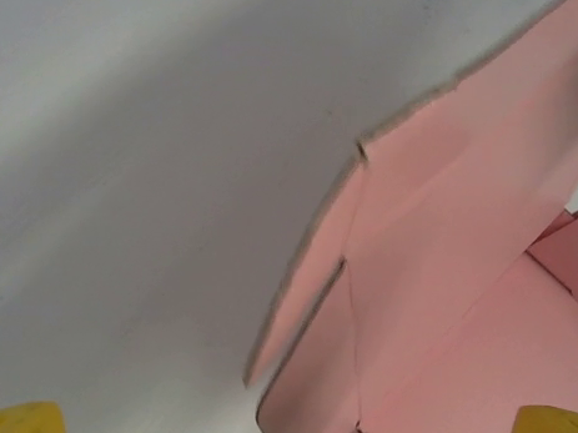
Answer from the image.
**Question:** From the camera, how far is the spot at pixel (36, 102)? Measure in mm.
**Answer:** It's about 246 millimetres away.

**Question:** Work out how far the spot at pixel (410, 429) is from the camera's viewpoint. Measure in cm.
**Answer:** Around 22 centimetres.

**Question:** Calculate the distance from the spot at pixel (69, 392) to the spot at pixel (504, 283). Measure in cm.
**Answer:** Close to 21 centimetres.

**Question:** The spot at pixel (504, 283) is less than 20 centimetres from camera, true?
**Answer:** no

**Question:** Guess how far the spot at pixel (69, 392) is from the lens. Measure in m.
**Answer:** The depth is 0.20 metres.

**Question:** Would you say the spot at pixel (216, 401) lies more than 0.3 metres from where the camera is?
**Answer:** no

